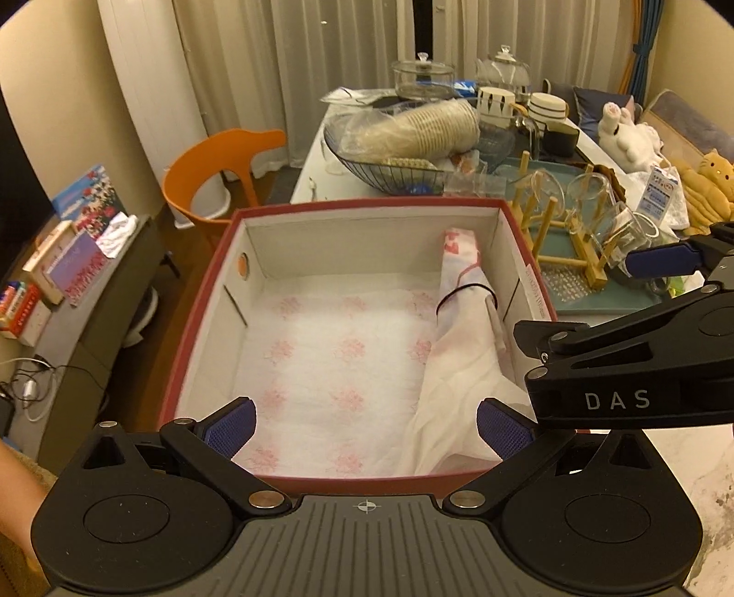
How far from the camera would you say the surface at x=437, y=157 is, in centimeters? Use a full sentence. The distance between the lens and the surface at x=437, y=157 is 42.8 cm.
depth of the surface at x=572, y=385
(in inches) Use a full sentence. Along the camera's viewing axis, the surface at x=572, y=385 is 3.2 in out.
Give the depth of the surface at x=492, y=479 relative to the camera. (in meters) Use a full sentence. The camera is separated from the surface at x=492, y=479 by 0.068 m.
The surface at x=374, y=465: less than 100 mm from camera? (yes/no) No.
